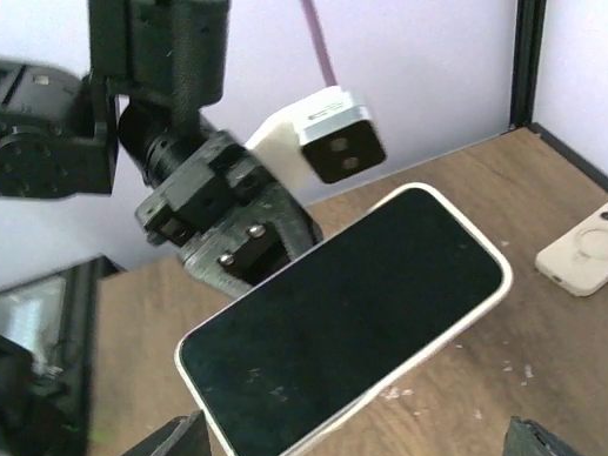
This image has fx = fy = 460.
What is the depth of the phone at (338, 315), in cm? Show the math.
Actual size ≈ 7.3 cm
Endpoints: (298, 258), (387, 386)
Apparent size = sqrt((387 - 298)^2 + (386 - 258)^2) = 156 px
Depth = focal length * actual size / apparent size = 460 * 7.3 / 156 = 21.5 cm
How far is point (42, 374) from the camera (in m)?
0.56
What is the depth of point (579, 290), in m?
0.51
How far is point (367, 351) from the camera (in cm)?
20.1
